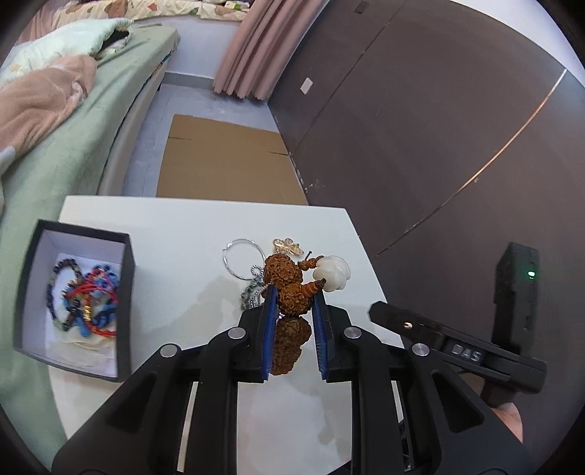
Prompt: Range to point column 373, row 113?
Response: 0.750 metres

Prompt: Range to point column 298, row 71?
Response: 1.192 metres

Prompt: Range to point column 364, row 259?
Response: 0.355 metres

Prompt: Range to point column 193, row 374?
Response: 0.061 metres

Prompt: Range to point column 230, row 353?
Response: 0.067 metres

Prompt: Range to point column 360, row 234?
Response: 0.827 metres

